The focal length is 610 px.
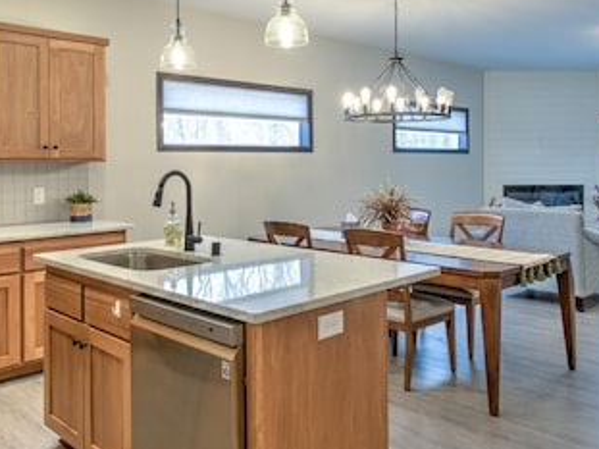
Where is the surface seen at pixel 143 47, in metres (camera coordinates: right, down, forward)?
(-1.26, -1.44, 4.83)

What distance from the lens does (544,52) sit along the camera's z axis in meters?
7.38

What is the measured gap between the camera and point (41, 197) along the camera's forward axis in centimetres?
442

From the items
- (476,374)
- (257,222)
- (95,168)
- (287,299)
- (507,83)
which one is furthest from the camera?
(507,83)

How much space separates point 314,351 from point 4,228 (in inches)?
115

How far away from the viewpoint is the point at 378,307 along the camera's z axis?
2.24 m

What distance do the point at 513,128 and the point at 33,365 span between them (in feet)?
23.7

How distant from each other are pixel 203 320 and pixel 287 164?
422 cm

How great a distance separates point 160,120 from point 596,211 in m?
6.85

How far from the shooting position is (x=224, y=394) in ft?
6.19

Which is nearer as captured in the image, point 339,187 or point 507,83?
point 339,187

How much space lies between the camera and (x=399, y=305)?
141 inches

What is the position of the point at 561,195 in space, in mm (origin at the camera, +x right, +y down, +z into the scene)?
(3882, -444, 8910)

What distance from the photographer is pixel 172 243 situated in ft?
10.1

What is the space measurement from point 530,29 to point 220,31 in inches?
126

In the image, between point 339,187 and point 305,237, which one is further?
point 339,187

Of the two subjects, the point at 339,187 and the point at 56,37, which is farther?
the point at 339,187

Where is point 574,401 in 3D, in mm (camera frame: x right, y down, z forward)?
(1506, 956, 3395)

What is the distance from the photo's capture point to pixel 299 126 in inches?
244

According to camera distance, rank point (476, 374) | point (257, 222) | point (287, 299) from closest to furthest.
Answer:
1. point (287, 299)
2. point (476, 374)
3. point (257, 222)

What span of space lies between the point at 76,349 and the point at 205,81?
10.3 feet

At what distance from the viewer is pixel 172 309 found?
2.07m

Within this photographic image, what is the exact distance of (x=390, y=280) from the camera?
88.5 inches
